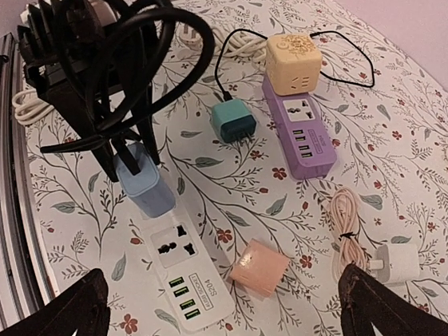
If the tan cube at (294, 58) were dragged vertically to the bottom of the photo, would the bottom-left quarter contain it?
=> No.
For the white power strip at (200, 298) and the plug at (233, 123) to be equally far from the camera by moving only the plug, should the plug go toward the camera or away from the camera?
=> Toward the camera.
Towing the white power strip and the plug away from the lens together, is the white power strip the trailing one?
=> Yes.
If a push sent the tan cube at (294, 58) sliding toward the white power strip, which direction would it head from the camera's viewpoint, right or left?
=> Left.
